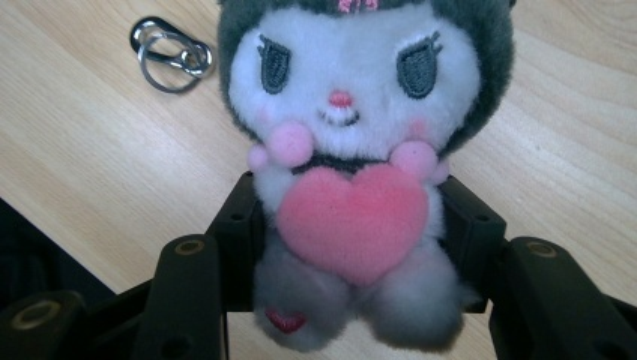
Tell me how wide the silver carabiner near (193, 60) is.

roughly 3.2 cm

Give me the width of the pink heart near (350, 221), please.

roughly 3.1 cm

How much distance separates the camera from the small plush toy near (365, 80)?

roughly 7.3 cm

Is the silver carabiner near (193, 60) nearer the camera than the pink heart near (350, 221), or is it the reverse?

the pink heart

